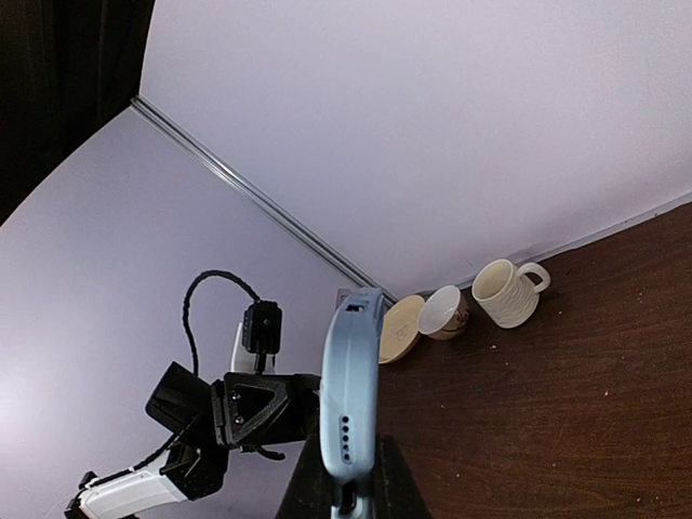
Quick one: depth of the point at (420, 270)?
89.5 centimetres.

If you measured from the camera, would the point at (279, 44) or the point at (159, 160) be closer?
It looks like the point at (279, 44) is nearer.

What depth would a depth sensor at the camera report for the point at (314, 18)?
Maybe 51.7 centimetres.

